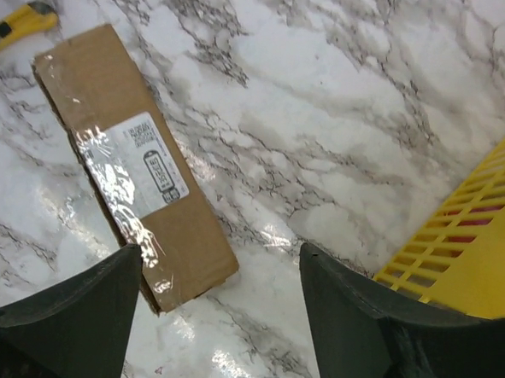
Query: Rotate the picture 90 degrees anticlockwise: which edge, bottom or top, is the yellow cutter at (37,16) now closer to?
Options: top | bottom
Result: bottom
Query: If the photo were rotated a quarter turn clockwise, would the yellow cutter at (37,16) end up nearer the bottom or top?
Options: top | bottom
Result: top
